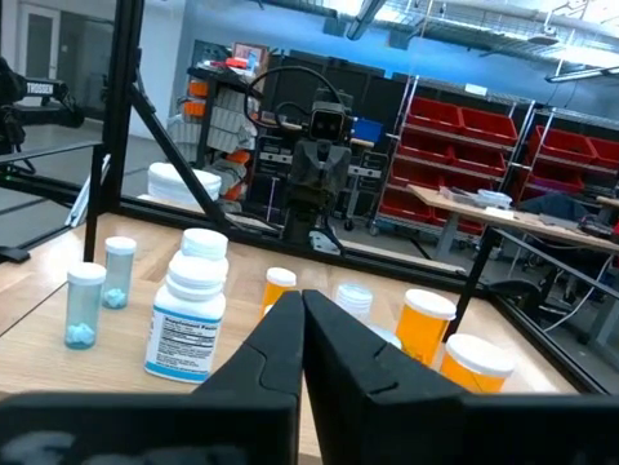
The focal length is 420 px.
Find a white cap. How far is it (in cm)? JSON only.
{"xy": [481, 357], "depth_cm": 29.2}
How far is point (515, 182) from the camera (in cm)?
433.7
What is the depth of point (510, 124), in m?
4.237
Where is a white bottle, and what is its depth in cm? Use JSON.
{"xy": [188, 301], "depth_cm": 28.1}
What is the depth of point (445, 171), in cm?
433.8
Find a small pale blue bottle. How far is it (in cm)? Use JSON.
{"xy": [120, 246], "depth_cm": 36.2}
